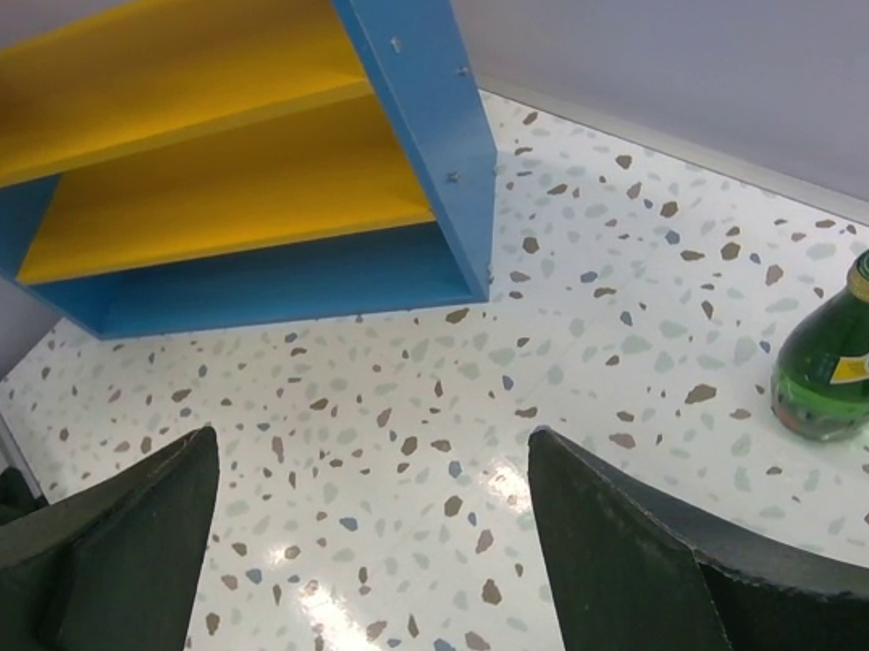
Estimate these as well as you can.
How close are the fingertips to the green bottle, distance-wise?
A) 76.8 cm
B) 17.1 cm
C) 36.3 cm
C) 36.3 cm

